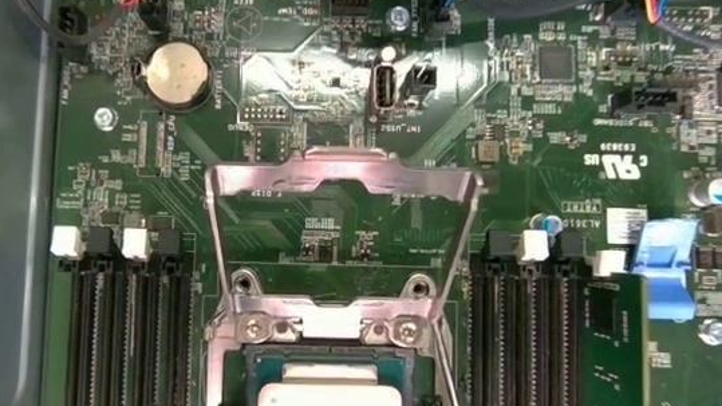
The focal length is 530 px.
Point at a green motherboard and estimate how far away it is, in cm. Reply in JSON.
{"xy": [513, 106], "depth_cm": 17.2}
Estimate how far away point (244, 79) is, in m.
0.17
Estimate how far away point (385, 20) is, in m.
0.17
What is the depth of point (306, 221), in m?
0.17
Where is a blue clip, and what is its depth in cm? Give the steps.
Location: (662, 256)
Edges: (663, 319), (664, 220)
Size in the image = √((664 - 663)² + (319 - 220)²) = 99 px
Actual size ≈ 3.0 cm
Depth = focal length · actual size / size in the image = 530 · 3.0 / 99 = 16.1 cm
